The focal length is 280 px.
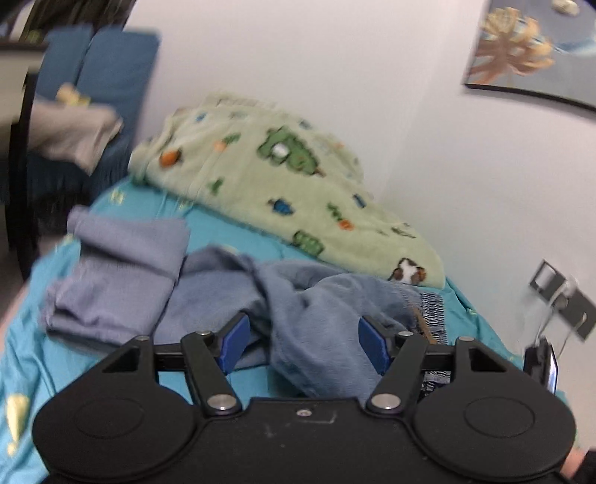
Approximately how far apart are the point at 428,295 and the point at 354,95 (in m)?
0.991

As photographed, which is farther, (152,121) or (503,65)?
(152,121)

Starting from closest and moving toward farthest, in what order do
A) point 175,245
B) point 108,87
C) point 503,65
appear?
point 175,245
point 503,65
point 108,87

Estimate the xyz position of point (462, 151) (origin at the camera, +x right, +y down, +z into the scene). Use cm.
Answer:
(60.5, -39.9, 88.9)

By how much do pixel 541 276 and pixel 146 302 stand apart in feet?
2.759

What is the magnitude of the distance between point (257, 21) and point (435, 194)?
1.046 metres

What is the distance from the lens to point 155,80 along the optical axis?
34.25 inches

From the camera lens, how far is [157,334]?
9.61 inches

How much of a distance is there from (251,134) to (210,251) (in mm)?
460

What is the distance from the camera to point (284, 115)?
816 mm

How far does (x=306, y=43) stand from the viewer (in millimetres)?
934

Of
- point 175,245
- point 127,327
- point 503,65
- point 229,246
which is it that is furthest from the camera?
point 503,65

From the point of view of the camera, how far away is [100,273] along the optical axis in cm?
24.6

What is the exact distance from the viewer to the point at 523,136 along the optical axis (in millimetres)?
624

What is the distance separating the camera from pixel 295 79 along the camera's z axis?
1014 mm

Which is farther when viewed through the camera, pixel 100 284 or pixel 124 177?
pixel 124 177

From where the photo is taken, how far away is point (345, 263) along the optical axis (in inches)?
24.27

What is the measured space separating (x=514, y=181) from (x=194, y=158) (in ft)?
3.013

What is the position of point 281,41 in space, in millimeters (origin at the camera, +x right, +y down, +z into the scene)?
(-99, -900, 913)

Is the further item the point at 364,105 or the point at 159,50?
the point at 364,105

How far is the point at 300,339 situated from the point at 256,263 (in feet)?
0.355

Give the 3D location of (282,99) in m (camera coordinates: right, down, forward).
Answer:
(-0.096, -0.666, 1.051)

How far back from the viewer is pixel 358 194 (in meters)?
0.817
